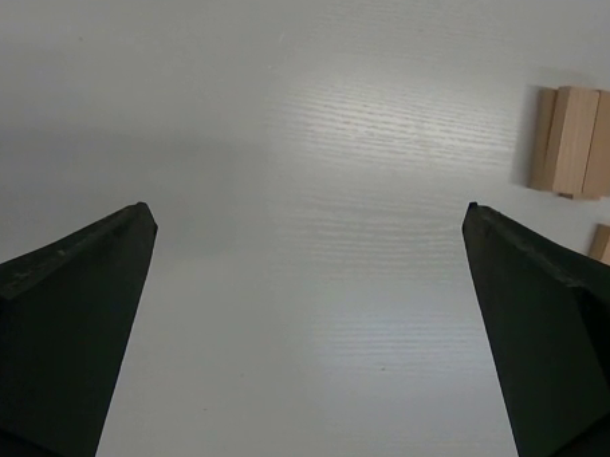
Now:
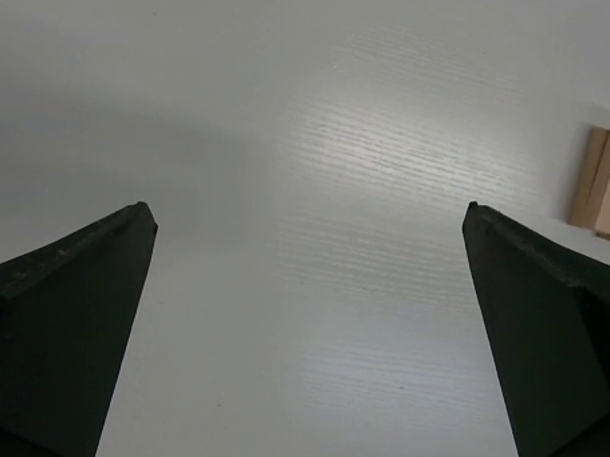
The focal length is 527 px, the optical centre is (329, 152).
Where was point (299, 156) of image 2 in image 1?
[250, 156]
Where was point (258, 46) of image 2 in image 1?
[193, 53]
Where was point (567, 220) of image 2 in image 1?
[527, 184]
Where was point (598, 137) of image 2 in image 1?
[548, 98]
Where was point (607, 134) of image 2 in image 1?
[556, 94]
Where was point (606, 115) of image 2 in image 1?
[554, 76]
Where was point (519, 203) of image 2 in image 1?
[477, 173]
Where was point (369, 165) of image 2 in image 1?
[321, 156]
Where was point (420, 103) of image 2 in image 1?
[364, 88]
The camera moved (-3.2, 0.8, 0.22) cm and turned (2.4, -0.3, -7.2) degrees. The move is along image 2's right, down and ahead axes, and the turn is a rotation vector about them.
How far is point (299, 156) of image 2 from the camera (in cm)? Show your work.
Match in image 1: (250, 156)
Lens distortion: small
Without the rotation = (250, 156) rotated by (-2.4, 0.3, 7.2) degrees = (251, 168)
Disparity in x = 251 − 299 = -48 px
Pixels from centre = 251 − 329 = -78 px
Depth = (focal length × move right − pixels from centre × move ahead) ÷ disparity = (527 × (-3.2) − (-78) × 0.22) ÷ (-48) = (-1686.4 − (-17.16)) ÷ (-48) = -1669.24 ÷ (-48) = 34.8 cm
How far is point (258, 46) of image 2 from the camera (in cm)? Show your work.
Match in image 1: (193, 53)
Lens distortion: small
Without the rotation = (193, 53) rotated by (-2.4, 0.3, 7.2) degrees = (209, 60)
Disparity in x = 209 − 258 = -49 px
Pixels from centre = 209 − 329 = -120 px
Depth = (focal length × move right − pixels from centre × move ahead) ÷ disparity = (527 × (-3.2) − (-120) × 0.22) ÷ (-49) = (-1686.4 − (-26.4)) ÷ (-49) = -1660 ÷ (-49) = 33.9 cm
